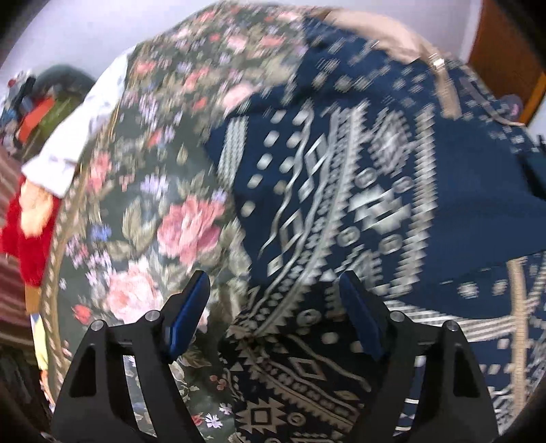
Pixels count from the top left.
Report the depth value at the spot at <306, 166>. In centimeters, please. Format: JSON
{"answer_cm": 14.8}
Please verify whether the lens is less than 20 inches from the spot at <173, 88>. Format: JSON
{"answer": true}
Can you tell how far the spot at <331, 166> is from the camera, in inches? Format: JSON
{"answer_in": 5.7}
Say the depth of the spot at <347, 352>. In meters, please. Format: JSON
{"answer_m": 0.105}
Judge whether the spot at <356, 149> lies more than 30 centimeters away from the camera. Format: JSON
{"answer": false}
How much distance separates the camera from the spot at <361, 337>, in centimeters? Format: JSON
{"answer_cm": 7.4}
